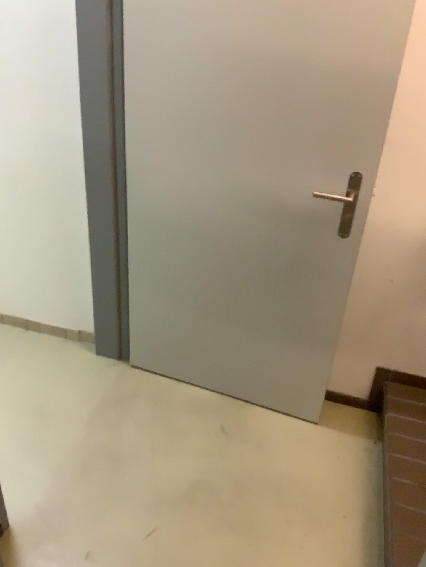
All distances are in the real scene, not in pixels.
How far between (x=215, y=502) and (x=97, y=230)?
122 centimetres

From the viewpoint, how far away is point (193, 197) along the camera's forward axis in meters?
1.82

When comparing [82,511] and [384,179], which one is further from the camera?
[384,179]

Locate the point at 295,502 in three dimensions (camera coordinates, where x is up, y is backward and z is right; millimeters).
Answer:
(-804, -1696, 295)

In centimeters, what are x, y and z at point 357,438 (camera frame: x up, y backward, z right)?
(-68, -199, 61)

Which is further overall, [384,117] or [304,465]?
[304,465]

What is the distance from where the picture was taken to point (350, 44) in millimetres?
1419

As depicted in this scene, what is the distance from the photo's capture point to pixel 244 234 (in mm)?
1812

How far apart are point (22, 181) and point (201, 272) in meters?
0.94

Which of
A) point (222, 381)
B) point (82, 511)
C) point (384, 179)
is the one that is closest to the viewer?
point (82, 511)

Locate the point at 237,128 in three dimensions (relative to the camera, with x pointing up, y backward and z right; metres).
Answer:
(0.52, -1.65, 0.09)

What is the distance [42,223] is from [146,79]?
898 mm

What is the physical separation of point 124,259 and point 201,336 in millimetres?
486

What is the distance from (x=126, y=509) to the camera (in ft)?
5.35

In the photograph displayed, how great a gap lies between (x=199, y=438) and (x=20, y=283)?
1238 mm

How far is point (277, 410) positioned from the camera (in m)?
2.10

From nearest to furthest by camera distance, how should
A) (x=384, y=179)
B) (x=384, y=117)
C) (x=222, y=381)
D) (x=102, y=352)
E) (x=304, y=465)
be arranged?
(x=384, y=117) < (x=384, y=179) < (x=304, y=465) < (x=222, y=381) < (x=102, y=352)

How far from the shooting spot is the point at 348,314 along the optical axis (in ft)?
6.55

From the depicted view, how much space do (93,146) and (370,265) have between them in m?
1.22

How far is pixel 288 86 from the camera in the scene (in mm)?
1530

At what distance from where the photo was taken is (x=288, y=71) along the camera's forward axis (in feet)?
4.96

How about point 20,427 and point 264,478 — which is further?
point 20,427

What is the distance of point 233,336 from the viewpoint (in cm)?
203
